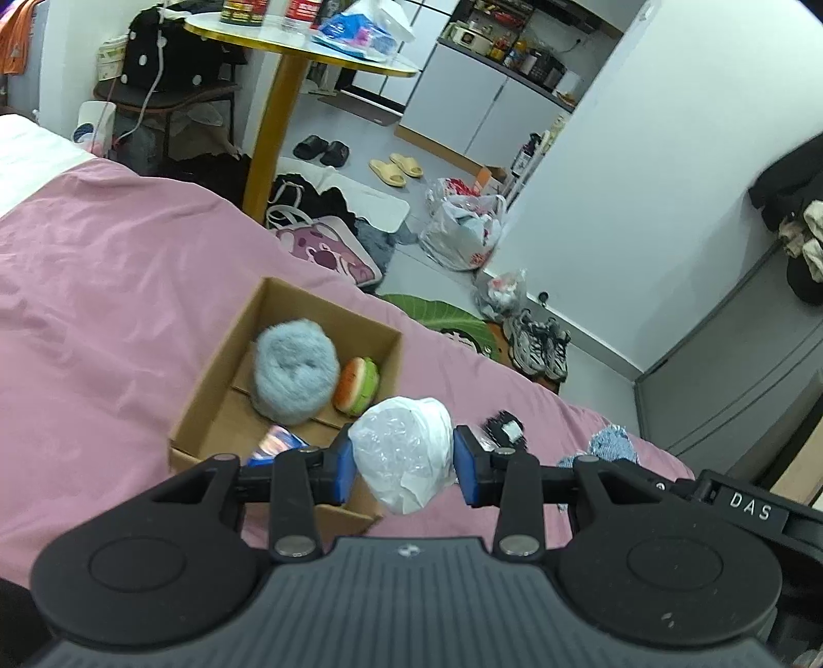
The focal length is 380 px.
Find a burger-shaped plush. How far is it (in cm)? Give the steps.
Pixel: (358, 386)
Edge pixels: (346, 415), (368, 357)
Size in pixels = sqrt((368 - 346)**2 + (415 - 357)**2) = 62 px
Real size ~ 6.2 cm
Depth = focal length * real size / size in pixels = 380 * 6.2 / 62 = 38.0 cm
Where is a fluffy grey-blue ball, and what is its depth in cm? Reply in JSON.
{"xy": [296, 375], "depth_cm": 31.7}
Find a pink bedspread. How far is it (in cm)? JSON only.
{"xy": [103, 288], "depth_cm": 33.8}
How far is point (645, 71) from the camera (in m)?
0.787
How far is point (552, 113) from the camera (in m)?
1.860
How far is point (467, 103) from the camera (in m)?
1.981
